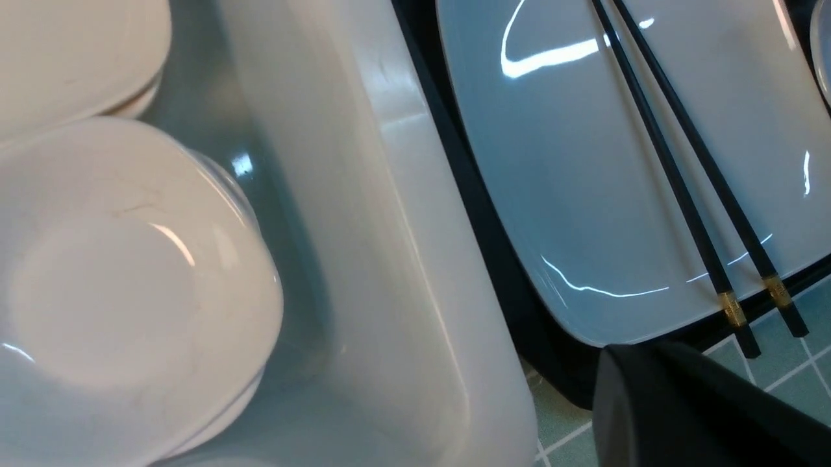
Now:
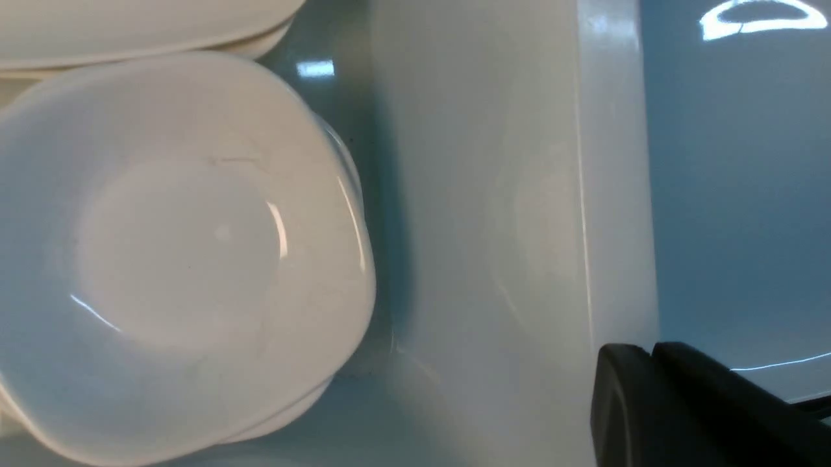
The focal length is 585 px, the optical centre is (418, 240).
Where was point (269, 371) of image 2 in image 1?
[204, 383]
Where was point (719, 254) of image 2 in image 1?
[609, 199]
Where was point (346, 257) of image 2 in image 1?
[249, 267]
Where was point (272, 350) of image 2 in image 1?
[203, 365]
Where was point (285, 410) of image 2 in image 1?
[225, 413]
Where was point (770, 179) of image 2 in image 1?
[638, 123]
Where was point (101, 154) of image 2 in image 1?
[14, 229]
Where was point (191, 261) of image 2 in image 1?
[115, 305]
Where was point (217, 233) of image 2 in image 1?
[133, 275]
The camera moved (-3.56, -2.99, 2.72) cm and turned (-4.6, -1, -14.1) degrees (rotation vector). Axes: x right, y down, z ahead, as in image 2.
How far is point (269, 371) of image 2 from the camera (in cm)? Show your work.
Same point in image 1: (204, 383)
Lens distortion: small
Without the rotation = (204, 383) rotated by (4.6, 1, 14.1) degrees = (196, 280)
Disparity in y = 280 − 371 = -91 px
Pixels from centre = 280 − 240 = 40 px
Depth = (focal length × move down − pixels from centre × move ahead) / disparity = (585 × (-2.99) − 40 × 2.72) / (-91) = (-1749.15 − 108.8) / (-91) = -1857.95 / (-91) = 20.4 cm
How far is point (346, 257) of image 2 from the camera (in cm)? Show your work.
Same point in image 1: (249, 267)
Lens distortion: small
Without the rotation = (249, 267) rotated by (4.6, 1, 14.1) degrees = (264, 180)
Disparity in x = 264 − 346 = -82 px
Pixels from centre = 264 − 418 = -154 px
Depth = (focal length × move right − pixels from centre × move ahead) / disparity = (585 × (-3.56) − (-154) × 2.72) / (-82) = (-2082.6 − (-418.88)) / (-82) = -1663.72 / (-82) = 20.3 cm
